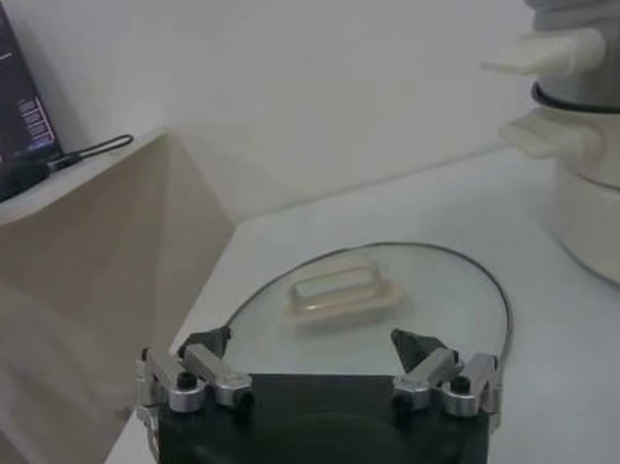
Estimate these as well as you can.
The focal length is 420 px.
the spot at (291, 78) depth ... 64 cm
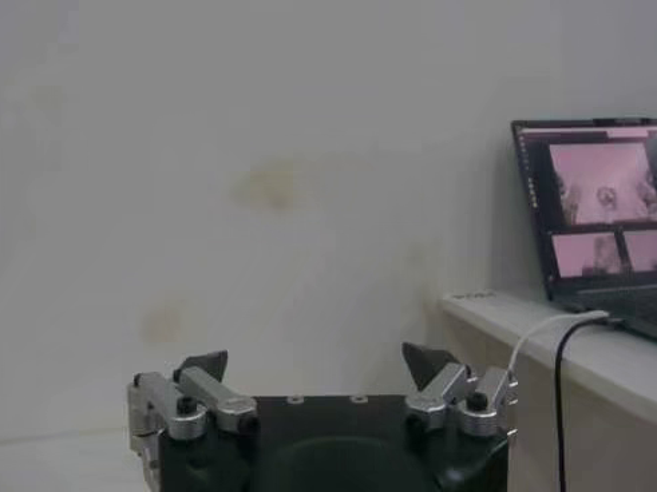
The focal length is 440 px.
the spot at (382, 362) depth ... 64 cm
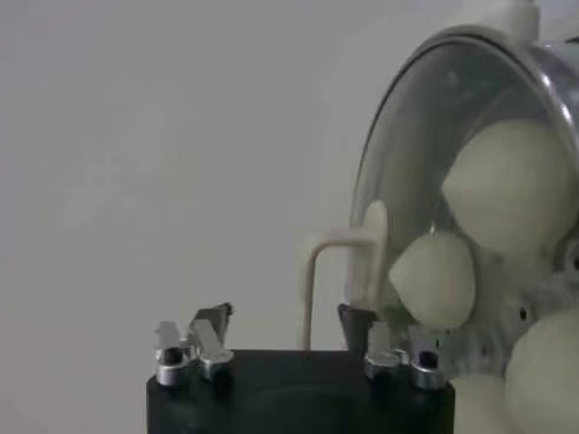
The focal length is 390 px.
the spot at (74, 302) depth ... 54 cm
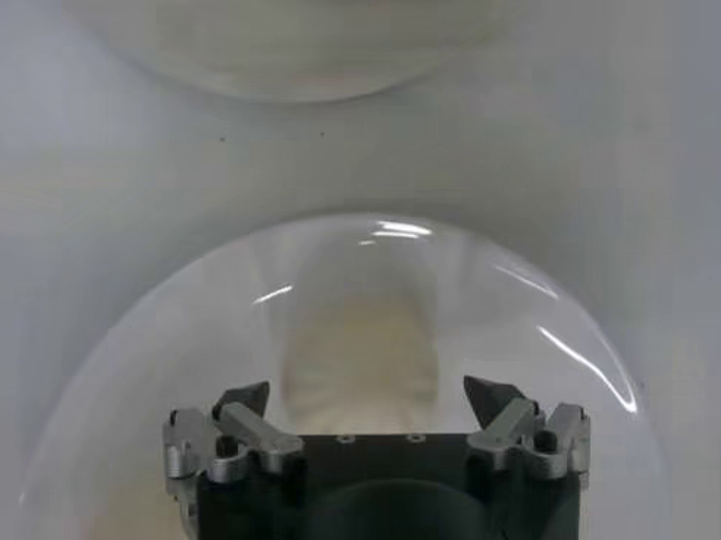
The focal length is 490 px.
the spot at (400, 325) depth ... 25 cm
